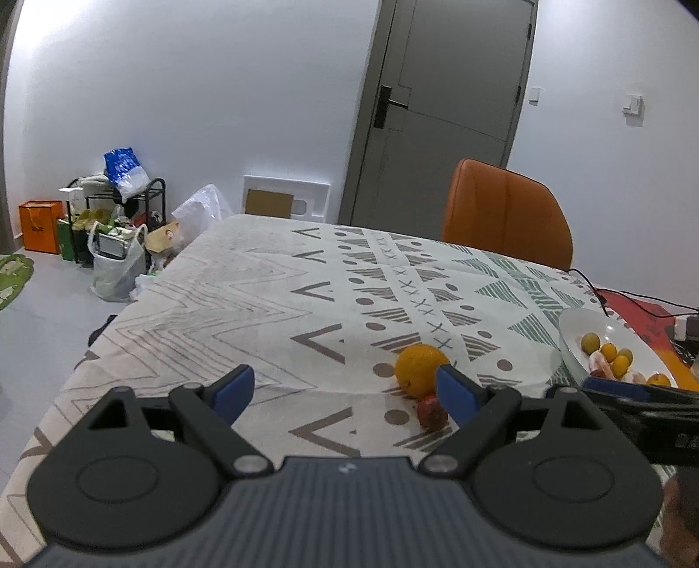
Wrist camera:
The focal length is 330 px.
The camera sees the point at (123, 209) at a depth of 1.42 meters.
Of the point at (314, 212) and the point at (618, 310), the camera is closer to the point at (618, 310).
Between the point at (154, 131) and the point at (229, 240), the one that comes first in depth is the point at (229, 240).
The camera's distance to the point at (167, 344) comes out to 0.22 meters.
